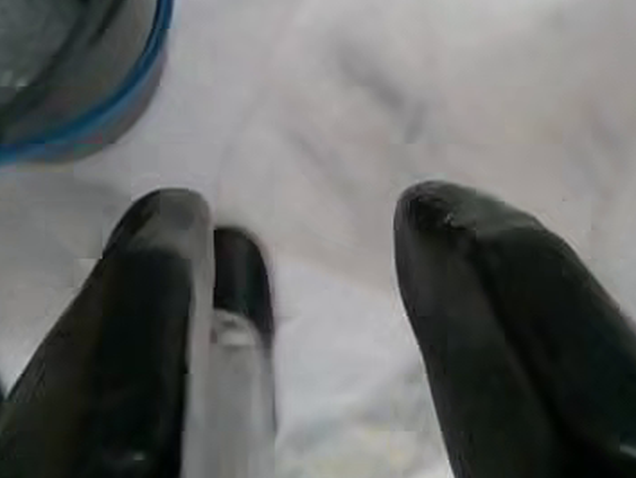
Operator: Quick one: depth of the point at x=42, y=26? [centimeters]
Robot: 50.3
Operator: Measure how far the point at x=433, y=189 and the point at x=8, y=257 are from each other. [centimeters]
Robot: 63.3
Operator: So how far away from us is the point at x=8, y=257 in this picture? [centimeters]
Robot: 65.4
